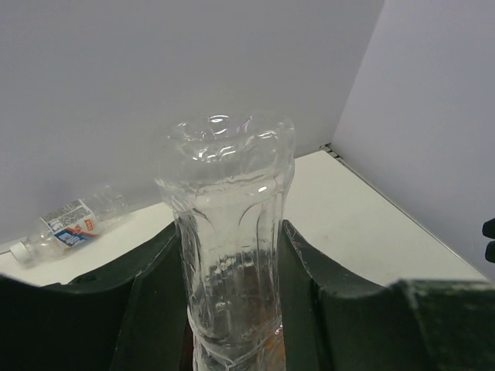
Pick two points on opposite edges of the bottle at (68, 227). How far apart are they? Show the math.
Physical size ≈ 7.5 cm
Edge pixels: (58, 209), (79, 246)
Apparent size = √((79 − 58)² + (246 − 209)²) = 43 px
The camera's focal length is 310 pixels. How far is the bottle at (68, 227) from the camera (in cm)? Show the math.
Depth = focal length × physical size ÷ apparent size = 310 × 7.5 ÷ 43 = 54.1 cm
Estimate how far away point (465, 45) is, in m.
0.598
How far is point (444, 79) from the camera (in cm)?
64.4
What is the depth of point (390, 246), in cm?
66.3
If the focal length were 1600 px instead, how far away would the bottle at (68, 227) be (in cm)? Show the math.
Depth = focal length × physical size ÷ apparent size = 1600 × 7.5 ÷ 43 = 279.1 cm
